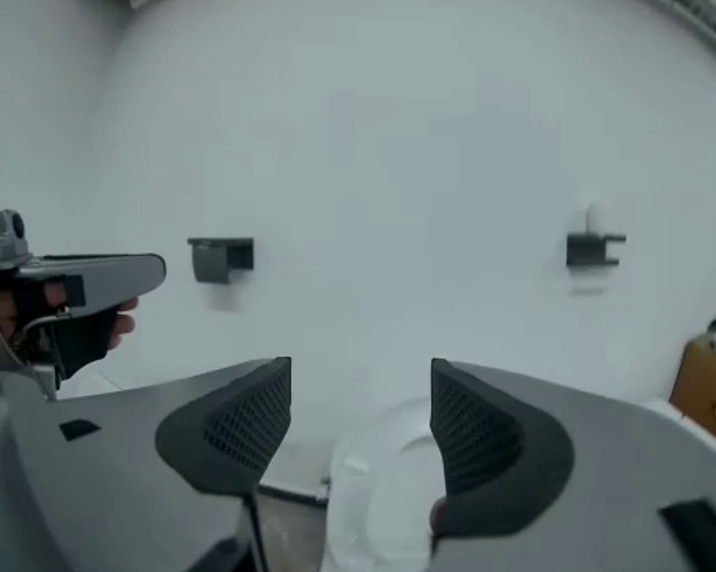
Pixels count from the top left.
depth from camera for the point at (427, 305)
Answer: The depth is 64.9cm.
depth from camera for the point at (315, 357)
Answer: The depth is 70.6cm.
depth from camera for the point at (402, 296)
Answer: The depth is 65.2cm.
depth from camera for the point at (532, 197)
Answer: The depth is 56.2cm.
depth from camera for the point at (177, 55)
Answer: The depth is 57.2cm.
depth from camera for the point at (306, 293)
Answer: The depth is 68.1cm.
